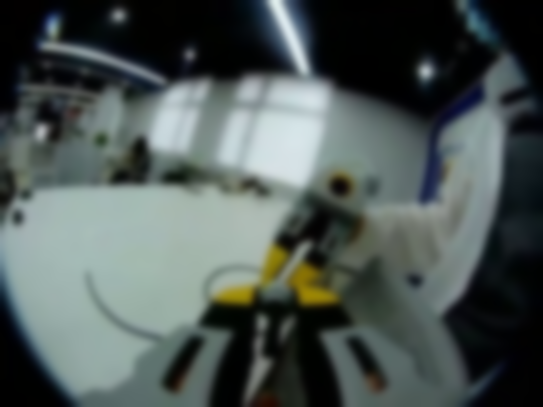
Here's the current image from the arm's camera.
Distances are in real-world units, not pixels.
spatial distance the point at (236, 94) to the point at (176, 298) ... 319 centimetres
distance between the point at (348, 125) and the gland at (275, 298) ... 265 centimetres
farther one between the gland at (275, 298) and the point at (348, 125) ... the point at (348, 125)
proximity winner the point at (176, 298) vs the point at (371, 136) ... the point at (176, 298)
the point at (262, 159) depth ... 262 centimetres
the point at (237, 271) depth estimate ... 50 centimetres
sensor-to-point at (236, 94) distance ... 264 centimetres
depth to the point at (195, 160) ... 277 centimetres
